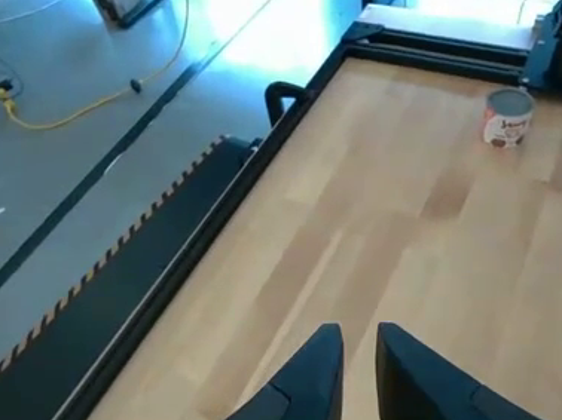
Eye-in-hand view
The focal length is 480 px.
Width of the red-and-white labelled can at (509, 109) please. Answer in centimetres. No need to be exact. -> 6cm
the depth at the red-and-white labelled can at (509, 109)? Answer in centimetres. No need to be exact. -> 66cm
